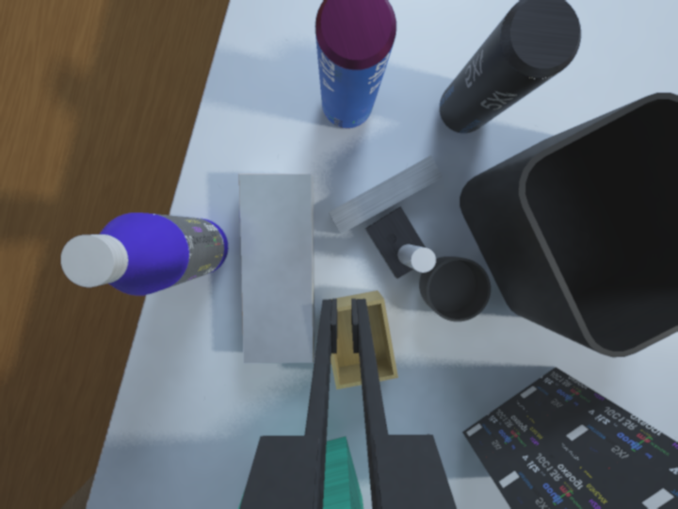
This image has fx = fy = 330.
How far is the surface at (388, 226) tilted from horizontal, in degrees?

0 degrees

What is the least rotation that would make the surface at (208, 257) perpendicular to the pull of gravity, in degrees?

90 degrees

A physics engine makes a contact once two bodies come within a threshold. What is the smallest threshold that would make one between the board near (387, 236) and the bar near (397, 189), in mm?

5 millimetres

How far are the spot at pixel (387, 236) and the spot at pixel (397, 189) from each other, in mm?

48 millimetres

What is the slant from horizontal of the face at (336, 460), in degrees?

90 degrees

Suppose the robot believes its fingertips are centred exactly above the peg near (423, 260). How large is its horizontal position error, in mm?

73 millimetres

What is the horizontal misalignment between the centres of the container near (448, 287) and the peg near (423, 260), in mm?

57 millimetres

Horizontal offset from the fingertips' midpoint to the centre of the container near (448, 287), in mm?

119 millimetres

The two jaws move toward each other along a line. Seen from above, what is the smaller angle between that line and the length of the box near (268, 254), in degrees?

89 degrees

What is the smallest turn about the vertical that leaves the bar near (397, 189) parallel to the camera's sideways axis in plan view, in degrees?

29 degrees

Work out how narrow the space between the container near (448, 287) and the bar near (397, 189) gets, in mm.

72 millimetres

